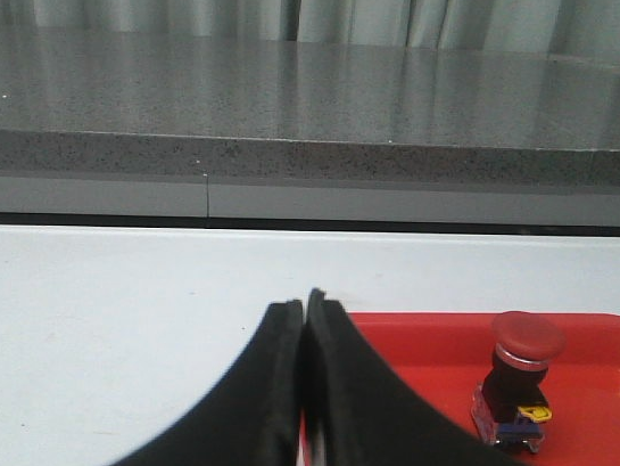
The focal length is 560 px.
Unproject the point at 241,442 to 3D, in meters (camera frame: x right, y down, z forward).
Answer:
(-0.008, 0.025, 0.068)

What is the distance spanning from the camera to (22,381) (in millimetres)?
368

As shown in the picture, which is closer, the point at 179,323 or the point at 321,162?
the point at 179,323

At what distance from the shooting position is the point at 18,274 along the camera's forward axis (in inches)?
18.74

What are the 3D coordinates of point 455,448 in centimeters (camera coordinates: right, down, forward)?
(1.7, 2.5, 6.7)

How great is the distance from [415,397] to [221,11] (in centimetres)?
102.9

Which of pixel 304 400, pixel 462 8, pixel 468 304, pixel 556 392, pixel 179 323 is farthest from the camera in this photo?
pixel 462 8

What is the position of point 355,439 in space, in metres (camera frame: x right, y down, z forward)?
(0.005, 0.025, 0.069)

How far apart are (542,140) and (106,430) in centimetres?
46.6

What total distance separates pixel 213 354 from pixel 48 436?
0.371ft

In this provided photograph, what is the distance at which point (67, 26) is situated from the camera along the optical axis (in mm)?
1000

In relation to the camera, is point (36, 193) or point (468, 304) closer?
point (468, 304)

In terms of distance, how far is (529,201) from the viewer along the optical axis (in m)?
0.585

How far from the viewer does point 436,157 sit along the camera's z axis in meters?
0.544

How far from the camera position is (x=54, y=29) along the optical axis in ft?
3.229

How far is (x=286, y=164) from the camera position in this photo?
1.773 ft

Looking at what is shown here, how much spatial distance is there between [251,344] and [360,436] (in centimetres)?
3.5

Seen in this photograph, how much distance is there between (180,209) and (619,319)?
1.295ft

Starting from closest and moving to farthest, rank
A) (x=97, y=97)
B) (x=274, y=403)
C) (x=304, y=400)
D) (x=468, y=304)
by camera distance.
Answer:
(x=274, y=403) < (x=304, y=400) < (x=468, y=304) < (x=97, y=97)

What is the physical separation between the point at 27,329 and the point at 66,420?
0.102 m

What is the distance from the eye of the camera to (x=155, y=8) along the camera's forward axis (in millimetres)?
1009

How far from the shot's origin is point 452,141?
1.799ft

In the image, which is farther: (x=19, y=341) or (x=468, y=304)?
(x=468, y=304)
